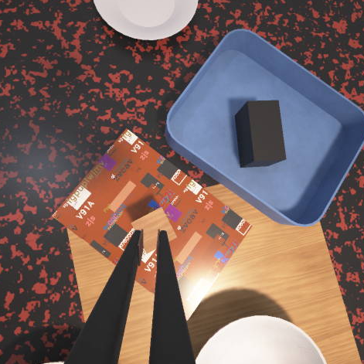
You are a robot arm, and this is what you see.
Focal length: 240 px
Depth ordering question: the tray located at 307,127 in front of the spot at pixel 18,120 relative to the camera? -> no
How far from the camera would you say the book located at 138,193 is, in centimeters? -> ~29.5cm
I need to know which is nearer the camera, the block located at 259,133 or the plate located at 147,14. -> the block
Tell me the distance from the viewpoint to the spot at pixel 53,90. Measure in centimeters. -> ~31.2cm
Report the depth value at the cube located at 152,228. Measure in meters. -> ~0.256m
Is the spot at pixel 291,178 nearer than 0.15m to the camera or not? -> no
